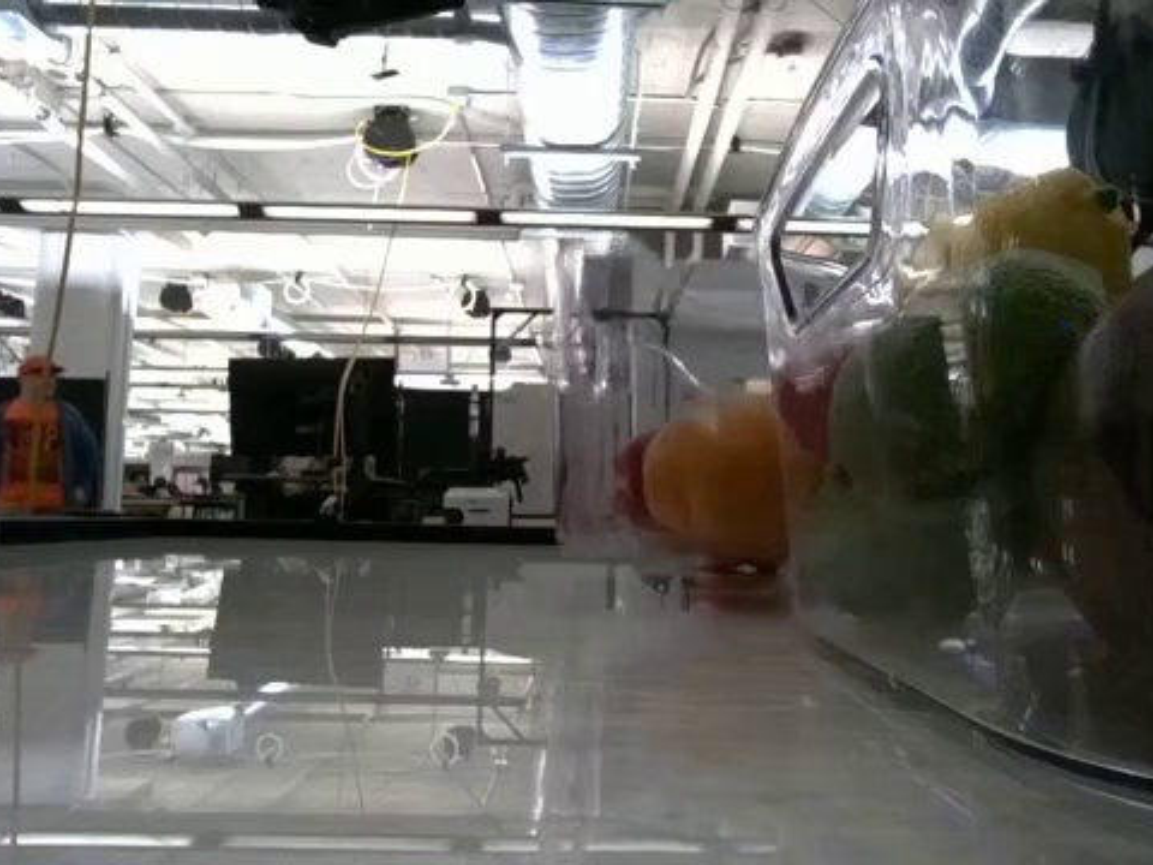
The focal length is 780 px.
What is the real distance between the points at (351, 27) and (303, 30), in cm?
3.1
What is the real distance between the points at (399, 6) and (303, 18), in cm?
5.9
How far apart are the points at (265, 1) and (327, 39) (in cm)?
5.8
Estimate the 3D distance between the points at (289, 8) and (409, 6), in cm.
7.1
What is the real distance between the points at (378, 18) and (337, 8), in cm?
2.3
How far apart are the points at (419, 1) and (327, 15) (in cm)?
5.7
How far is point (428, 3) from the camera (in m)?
0.430
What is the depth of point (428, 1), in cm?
43.0
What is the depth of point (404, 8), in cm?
43.1
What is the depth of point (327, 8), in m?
0.434
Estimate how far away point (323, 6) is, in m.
0.433
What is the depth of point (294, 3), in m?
0.441
